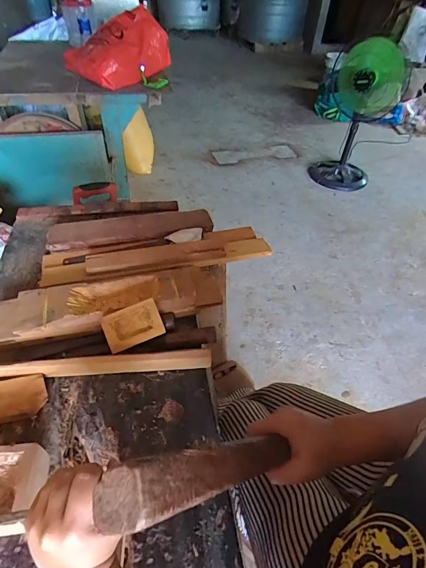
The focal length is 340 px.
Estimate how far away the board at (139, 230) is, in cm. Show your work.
Endpoints: (46, 239), (211, 220)
Physical size ~ 37.9 cm
Apparent size = sqrt((211 - 46)**2 + (239 - 220)**2) = 166 px
Distance = focal length * physical size / apparent size = 340 * 37.9 / 166 = 77.6 cm
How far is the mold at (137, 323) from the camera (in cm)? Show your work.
Endpoints: (105, 337), (160, 314)
Physical size ~ 10.0 cm
Apparent size = sqrt((160 - 105)**2 + (337 - 314)**2) = 60 px
Distance = focal length * physical size / apparent size = 340 * 10.0 / 60 = 56.7 cm
